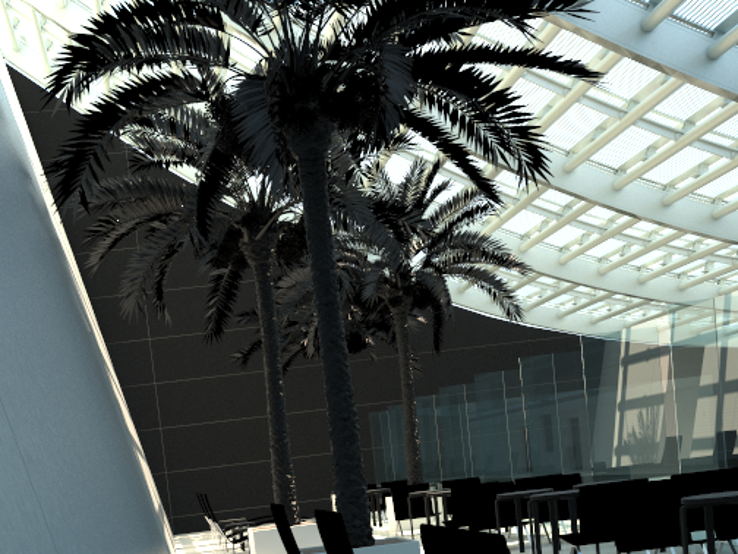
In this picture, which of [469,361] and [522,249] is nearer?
[522,249]

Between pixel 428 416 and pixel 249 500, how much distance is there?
9.05 metres

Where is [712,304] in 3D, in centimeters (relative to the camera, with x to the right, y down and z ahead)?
(364, 33, 1440)

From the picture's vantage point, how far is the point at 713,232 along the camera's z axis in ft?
81.8

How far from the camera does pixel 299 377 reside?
36099 mm

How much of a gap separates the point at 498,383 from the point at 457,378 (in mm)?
14153

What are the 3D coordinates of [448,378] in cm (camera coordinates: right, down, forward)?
(226, 281, 3676)

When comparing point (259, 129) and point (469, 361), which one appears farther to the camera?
point (469, 361)

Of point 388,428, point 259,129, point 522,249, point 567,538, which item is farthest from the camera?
point 388,428

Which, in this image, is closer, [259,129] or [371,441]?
[259,129]

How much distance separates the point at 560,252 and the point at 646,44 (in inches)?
490

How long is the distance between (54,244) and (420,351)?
25665mm

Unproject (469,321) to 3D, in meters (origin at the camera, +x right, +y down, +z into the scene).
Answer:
(2.80, 1.27, 37.09)

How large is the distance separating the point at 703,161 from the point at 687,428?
1015cm

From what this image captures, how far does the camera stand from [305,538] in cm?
1652

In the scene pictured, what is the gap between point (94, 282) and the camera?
117 feet

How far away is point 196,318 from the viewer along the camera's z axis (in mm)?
35894

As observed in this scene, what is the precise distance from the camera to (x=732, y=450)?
14.0 m

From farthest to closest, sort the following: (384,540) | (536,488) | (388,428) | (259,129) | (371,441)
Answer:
1. (371,441)
2. (388,428)
3. (536,488)
4. (384,540)
5. (259,129)

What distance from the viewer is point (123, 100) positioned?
36.4 ft

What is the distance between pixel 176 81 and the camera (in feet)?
36.3

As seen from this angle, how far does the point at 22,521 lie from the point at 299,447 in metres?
34.6

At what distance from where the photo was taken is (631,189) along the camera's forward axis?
2482 centimetres
